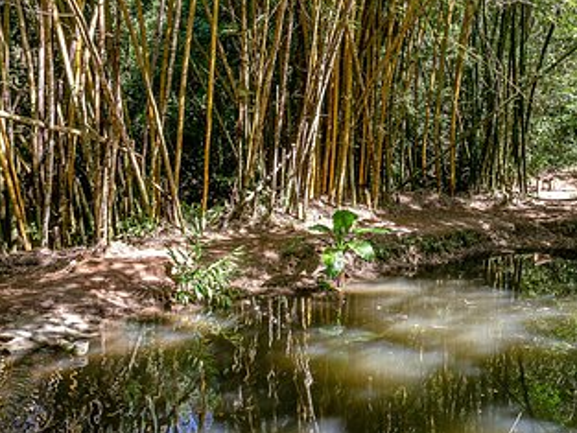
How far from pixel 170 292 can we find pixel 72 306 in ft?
2.21

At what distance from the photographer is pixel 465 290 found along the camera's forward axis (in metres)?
5.27

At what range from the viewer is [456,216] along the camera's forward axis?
7.12 metres

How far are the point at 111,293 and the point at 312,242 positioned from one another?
173cm

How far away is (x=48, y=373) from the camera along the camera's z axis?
368 centimetres

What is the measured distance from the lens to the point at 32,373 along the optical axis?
12.1 feet

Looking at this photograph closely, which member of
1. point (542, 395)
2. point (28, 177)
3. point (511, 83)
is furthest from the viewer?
point (511, 83)

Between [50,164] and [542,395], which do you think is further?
[50,164]

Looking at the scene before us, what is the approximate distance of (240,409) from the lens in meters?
3.21

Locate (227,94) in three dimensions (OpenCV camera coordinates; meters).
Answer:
(-0.68, -1.46, 7.47)

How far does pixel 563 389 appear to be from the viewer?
3322 mm

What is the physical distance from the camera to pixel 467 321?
445 centimetres

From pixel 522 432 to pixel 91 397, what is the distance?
2.11m

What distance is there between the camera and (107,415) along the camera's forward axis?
10.5 feet

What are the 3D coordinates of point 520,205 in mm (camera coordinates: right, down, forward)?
(3064, -152, 7951)

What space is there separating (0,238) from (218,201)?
2603 millimetres

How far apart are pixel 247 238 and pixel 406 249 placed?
156cm

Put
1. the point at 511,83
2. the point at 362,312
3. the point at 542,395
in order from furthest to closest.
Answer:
1. the point at 511,83
2. the point at 362,312
3. the point at 542,395

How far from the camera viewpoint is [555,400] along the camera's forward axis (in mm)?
3205

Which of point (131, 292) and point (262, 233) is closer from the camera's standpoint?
point (131, 292)

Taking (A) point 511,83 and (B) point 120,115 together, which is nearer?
(B) point 120,115

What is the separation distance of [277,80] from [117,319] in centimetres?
312

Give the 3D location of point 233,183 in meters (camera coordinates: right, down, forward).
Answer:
(-0.50, -0.34, 6.17)
